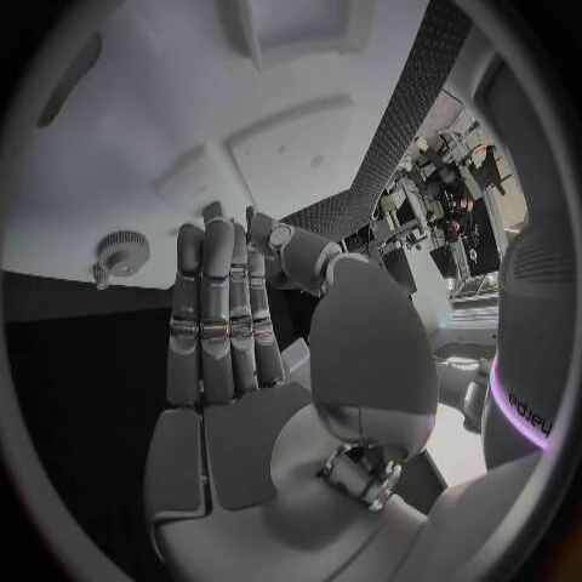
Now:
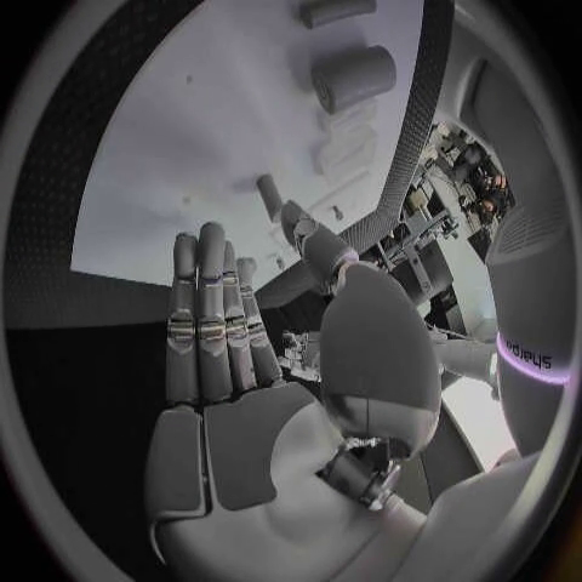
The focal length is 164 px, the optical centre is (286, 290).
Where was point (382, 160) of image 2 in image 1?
[360, 144]
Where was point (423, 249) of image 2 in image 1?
[388, 254]
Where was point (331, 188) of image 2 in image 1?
[290, 166]
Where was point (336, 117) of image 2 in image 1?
[302, 58]
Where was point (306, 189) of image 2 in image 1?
[253, 161]
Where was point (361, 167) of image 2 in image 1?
[333, 147]
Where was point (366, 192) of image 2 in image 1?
[336, 181]
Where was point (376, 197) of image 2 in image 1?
[347, 190]
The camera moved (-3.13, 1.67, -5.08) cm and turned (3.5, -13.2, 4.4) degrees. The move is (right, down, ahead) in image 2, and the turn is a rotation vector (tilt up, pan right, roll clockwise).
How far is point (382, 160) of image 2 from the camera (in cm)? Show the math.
In image 1: (360, 144)
Lens distortion: too large to triangulate
Depth ≈ 19.6 cm
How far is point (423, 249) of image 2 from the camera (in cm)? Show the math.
In image 1: (388, 254)
Lens distortion: too large to triangulate
Depth ≈ 102.3 cm
